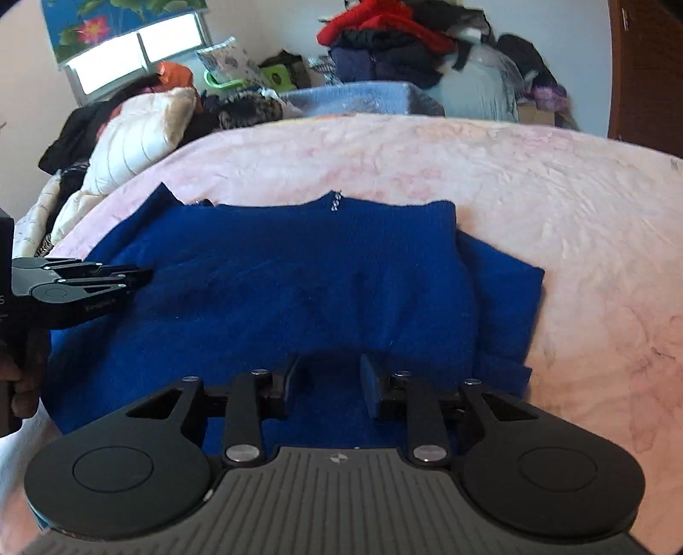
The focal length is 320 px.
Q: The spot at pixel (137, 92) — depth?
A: 0.670 metres.
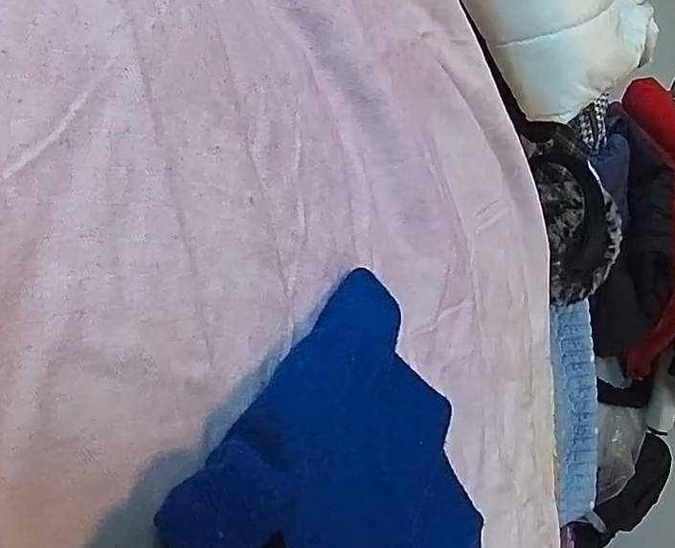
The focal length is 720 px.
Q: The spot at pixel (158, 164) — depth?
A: 0.162 metres.
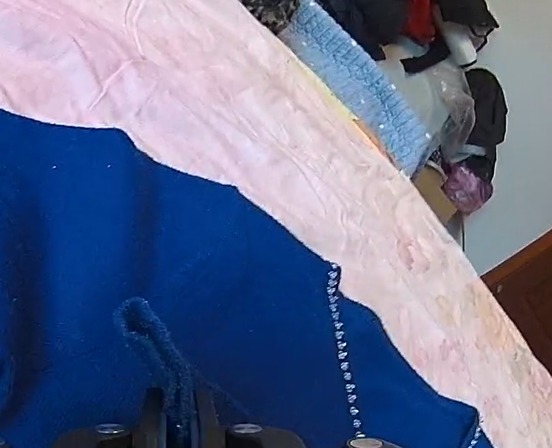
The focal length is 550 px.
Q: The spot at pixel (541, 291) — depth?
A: 2.243 metres.
